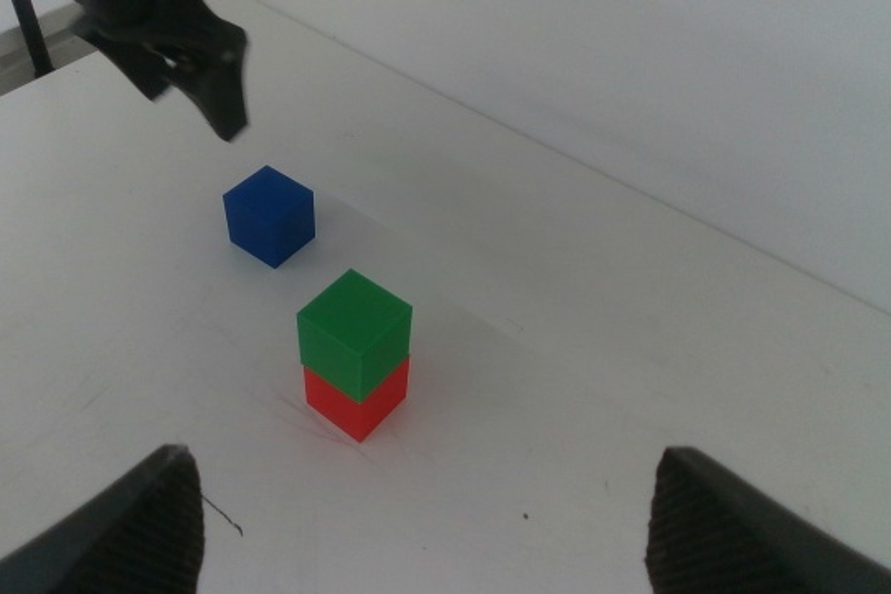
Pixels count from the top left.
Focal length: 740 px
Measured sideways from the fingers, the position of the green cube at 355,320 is 1.1 in to the left.
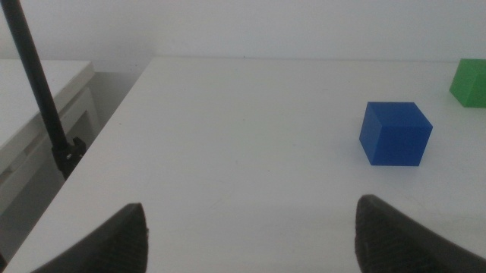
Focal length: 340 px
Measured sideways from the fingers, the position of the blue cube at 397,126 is 5.7 in to the right.
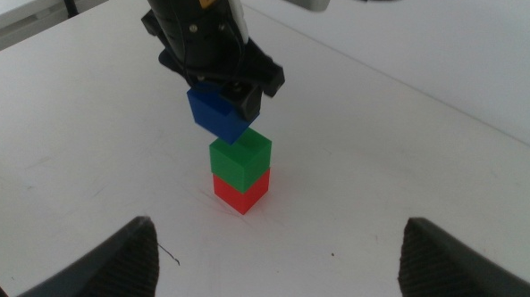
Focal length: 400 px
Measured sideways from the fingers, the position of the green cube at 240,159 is 1.1 in to the left.
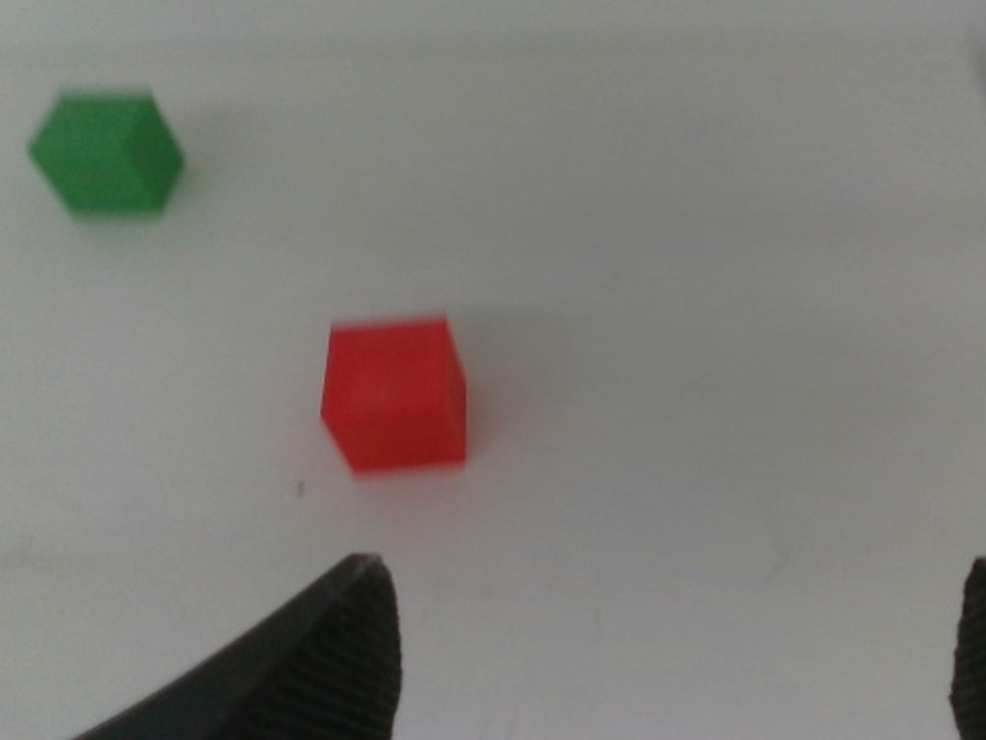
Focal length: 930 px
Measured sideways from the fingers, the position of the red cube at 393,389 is 4.2 in to the left.
